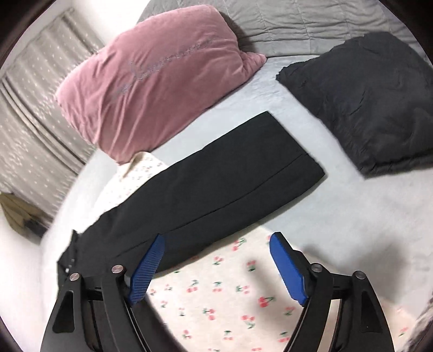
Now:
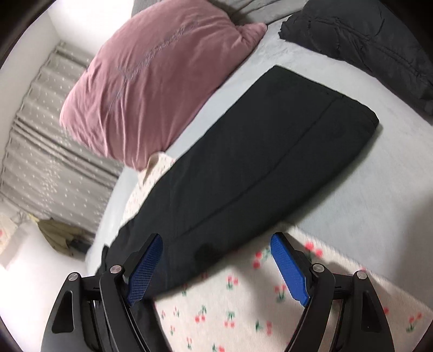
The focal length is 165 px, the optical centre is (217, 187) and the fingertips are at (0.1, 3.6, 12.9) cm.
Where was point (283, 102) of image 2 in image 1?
[266, 143]
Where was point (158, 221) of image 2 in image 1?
[151, 215]
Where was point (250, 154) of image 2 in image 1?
[238, 174]
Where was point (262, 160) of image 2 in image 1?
[246, 181]
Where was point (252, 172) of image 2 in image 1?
[239, 187]
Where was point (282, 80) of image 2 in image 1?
[269, 128]
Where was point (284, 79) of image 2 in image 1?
[270, 127]
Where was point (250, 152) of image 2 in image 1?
[238, 174]
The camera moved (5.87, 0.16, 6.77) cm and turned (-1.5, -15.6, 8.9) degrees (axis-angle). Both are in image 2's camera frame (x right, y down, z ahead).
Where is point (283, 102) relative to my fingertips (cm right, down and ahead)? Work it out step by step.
Match in image 1: (266, 143)
Lens distortion: too large to triangulate
Estimated depth ≈ 14.5 cm
Right of the camera ≈ 6.9 cm
Down from the camera ≈ -8.8 cm
Offset = (right, down, depth) − fingertips = (6.9, -8.8, 14.5) − (0.1, 3.6, 12.9) = (6.8, -12.4, 1.6) cm
Between the fingers? no
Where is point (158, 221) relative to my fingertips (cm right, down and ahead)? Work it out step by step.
Match in image 1: (151, 215)
Lens distortion: small
Without the rotation = (151, 215) rotated by (1.5, 15.6, -8.9) degrees = (203, 215)
Shift in x = 203 − 158 = 45 px
Pixels from centre = 203 − 217 = -14 px
Depth = (focal length × move right − pixels from centre × move ahead) / shift = (165 × 5.87 − (-14) × 6.77) / 45 = (968.55 − (-94.78)) / 45 = 1063.33 / 45 = 23.6 cm
Right of the camera ≈ -8.9 cm
Down from the camera ≈ 5.2 cm
Offset = (right, down, depth) − fingertips = (-8.9, 5.2, 23.6) − (0.1, 3.6, 12.9) = (-9.0, 1.6, 10.7) cm
Between the fingers? no
